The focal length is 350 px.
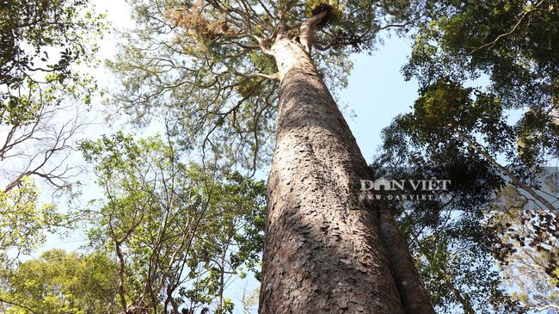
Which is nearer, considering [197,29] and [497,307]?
[497,307]

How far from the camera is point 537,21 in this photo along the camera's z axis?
6.43m

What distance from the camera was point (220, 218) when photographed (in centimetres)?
672

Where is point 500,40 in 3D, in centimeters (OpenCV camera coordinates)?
(448, -236, 703)

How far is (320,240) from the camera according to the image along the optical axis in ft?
4.66

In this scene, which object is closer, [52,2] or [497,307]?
[52,2]

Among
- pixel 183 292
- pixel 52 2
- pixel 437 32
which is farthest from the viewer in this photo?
pixel 437 32

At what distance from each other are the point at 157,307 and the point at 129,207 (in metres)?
1.82

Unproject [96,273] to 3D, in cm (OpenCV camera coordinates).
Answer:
(-389, 249, 736)

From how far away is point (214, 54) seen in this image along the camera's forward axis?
28.8ft

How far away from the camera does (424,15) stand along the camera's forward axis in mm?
9539

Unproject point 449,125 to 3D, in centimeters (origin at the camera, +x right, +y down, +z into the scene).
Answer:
(332, -62, 677)

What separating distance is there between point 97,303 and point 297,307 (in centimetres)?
925

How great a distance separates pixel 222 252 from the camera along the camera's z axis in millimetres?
6633

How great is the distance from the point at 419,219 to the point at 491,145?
200 cm

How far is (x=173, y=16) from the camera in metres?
9.08

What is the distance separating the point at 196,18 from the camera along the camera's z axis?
27.3ft

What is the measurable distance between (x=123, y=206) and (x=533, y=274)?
15.7 meters

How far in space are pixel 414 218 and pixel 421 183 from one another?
0.73m

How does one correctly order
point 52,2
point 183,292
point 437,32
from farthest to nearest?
point 437,32 → point 183,292 → point 52,2

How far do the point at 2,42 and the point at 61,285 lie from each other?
792cm

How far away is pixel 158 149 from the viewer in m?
6.59

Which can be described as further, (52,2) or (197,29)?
(197,29)
